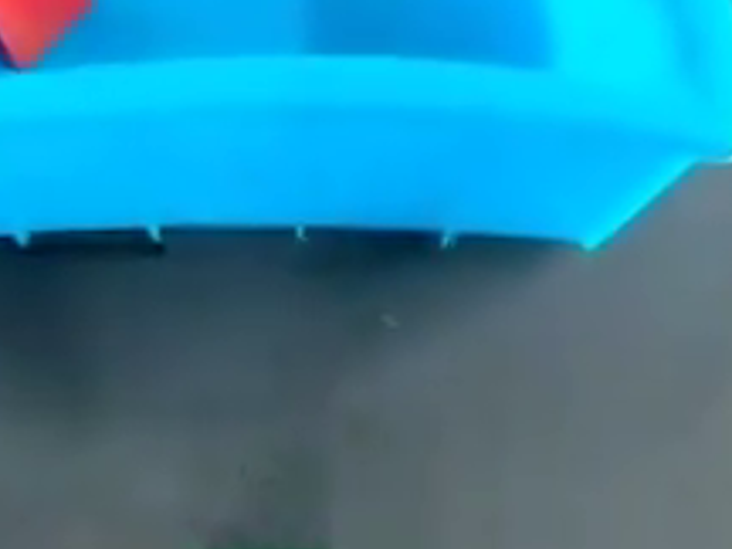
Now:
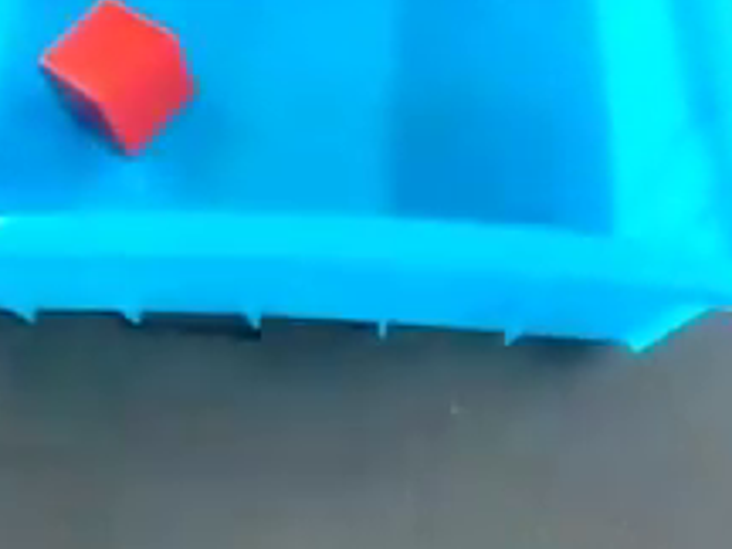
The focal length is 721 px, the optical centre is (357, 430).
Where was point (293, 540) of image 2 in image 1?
[209, 481]
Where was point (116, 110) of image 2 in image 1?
[8, 21]
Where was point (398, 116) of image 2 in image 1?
[314, 16]
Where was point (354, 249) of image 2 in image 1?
[256, 93]
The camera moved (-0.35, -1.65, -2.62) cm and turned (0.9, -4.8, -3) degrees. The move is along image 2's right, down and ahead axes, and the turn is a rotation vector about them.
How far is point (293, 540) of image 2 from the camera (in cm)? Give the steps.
In image 1: (209, 481)
Lens distortion: small
Corrected for the turn = (209, 481) rotated by (-0.9, 4.8, 3) degrees = (268, 485)
Shift in y = 485 - 540 = -55 px
Pixels from centre = 485 - 430 = 55 px
Depth = (focal length * move down - pixels from centre * move ahead) / shift = (721 * (-1.65) - 55 * (-2.62)) / (-55) = (-1189.65 - (-144.1)) / (-55) = -1045.55 / (-55) = 19.0 cm
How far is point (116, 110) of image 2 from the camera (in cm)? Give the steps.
In image 1: (8, 21)
Lens distortion: too large to triangulate
Depth by eye: about 17.7 cm
